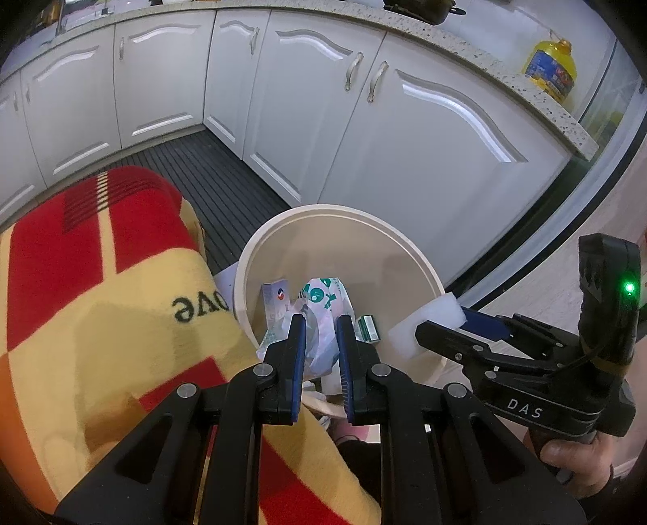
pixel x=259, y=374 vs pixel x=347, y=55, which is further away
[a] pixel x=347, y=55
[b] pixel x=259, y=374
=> a
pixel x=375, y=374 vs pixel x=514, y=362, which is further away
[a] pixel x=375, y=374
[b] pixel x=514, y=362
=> b
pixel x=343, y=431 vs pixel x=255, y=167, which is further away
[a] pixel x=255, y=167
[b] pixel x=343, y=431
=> a
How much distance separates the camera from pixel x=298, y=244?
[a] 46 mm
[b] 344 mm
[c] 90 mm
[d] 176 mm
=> b
